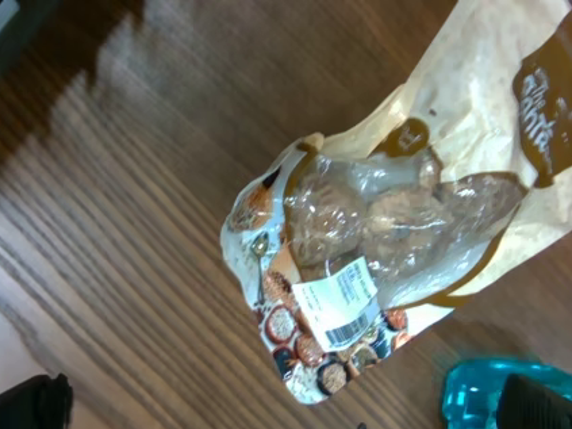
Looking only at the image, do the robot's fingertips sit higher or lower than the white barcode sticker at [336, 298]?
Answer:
The robot's fingertips are lower in the image.
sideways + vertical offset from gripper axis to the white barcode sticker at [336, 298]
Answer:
Shift 0.027 metres right and 0.046 metres down.
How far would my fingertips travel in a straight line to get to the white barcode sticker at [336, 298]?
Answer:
0.123 metres away.
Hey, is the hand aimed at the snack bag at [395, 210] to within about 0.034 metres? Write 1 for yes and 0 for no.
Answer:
0
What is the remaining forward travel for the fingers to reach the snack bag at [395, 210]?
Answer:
Around 0.123 metres forward.
